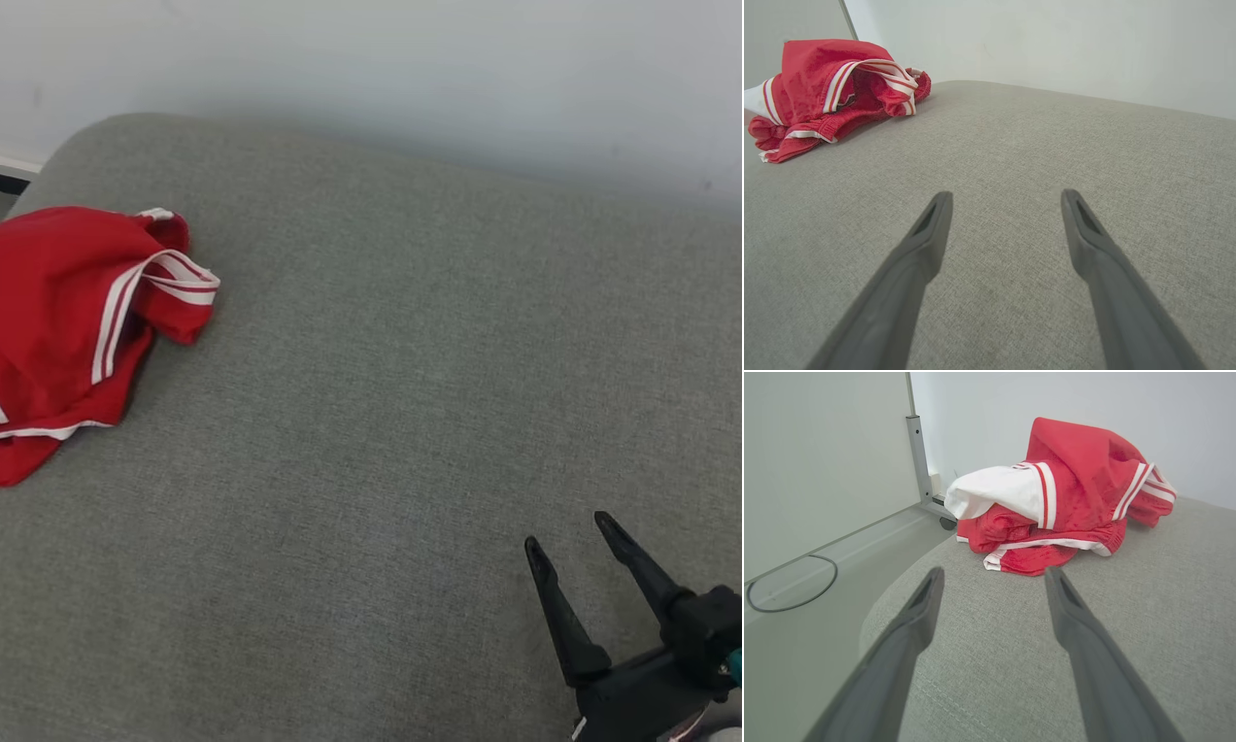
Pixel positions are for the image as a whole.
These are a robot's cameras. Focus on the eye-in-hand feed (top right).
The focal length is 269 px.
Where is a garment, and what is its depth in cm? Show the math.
Pixel: (829, 93)
Edge pixels: (807, 40), (842, 138)
Size in pixels = √((842 - 807)² + (138 - 40)²) = 104 px
True size ≈ 13.0 cm
Depth = focal length × true size / size in pixels = 269 × 13.0 / 104 = 33.6 cm
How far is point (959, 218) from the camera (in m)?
0.199
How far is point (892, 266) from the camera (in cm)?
7.4
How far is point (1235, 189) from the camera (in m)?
0.184
